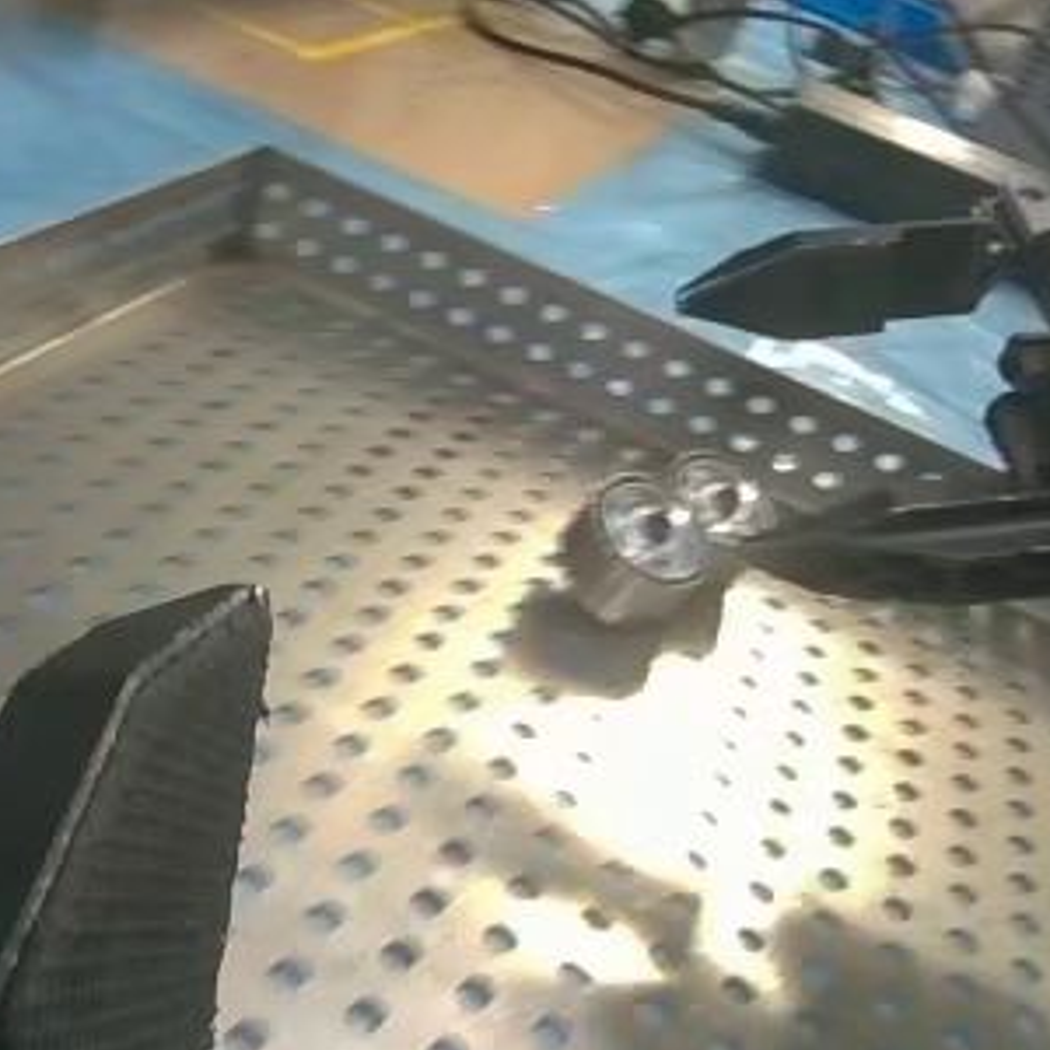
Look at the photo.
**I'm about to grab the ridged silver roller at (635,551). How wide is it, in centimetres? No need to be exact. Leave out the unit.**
4

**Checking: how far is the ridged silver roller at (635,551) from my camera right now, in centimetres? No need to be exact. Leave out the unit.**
34

